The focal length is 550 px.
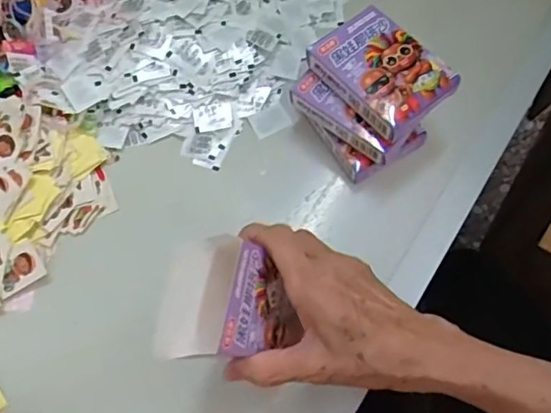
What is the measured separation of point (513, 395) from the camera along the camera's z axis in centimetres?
31.5

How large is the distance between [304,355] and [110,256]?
7.54 inches

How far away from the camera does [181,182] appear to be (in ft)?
1.476

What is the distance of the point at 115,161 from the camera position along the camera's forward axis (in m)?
0.458

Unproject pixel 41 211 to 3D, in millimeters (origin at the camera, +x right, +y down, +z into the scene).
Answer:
(-184, 4, 435)

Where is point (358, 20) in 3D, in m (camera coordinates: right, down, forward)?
(0.062, -0.140, 0.412)

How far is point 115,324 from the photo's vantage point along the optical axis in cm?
43.2

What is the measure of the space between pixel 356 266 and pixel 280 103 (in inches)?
7.18

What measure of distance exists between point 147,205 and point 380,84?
0.673 feet

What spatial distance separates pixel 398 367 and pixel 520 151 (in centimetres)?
89.3

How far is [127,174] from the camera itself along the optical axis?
453 millimetres

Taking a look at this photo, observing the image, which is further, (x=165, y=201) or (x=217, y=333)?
(x=165, y=201)

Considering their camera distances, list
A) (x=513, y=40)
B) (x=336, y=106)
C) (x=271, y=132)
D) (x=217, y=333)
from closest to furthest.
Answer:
(x=217, y=333) < (x=336, y=106) < (x=271, y=132) < (x=513, y=40)

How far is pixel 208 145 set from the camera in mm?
459

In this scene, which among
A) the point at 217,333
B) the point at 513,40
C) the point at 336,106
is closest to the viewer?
the point at 217,333

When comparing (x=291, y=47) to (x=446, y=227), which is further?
(x=291, y=47)

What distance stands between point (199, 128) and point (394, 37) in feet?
0.568

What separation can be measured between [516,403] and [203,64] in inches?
13.36

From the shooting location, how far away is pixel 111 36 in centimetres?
47.2

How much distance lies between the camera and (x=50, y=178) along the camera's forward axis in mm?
442

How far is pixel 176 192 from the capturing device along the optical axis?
448 mm

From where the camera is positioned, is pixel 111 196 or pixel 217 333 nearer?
pixel 217 333

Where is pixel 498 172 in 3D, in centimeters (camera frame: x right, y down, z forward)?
(45.3, -6.9, 111.3)
